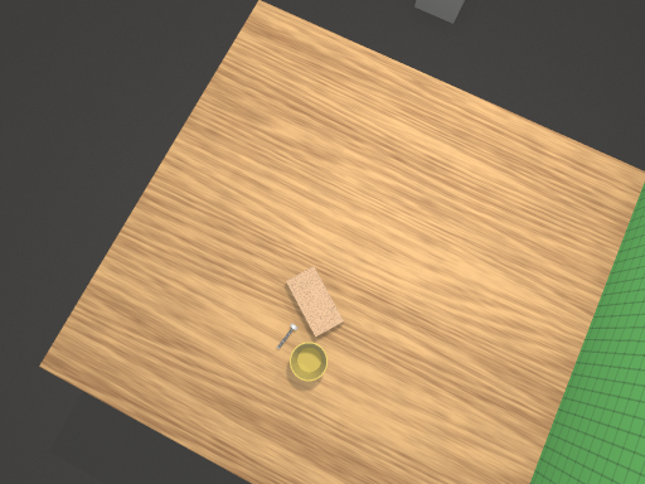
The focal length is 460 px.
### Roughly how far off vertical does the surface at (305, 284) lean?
90 deg

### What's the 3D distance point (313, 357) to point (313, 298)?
11.9 cm

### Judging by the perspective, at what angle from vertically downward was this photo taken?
11 deg

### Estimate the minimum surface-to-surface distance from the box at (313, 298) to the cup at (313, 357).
1.3 cm

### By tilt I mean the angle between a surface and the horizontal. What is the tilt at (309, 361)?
0 deg

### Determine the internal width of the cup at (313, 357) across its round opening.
6.7 cm

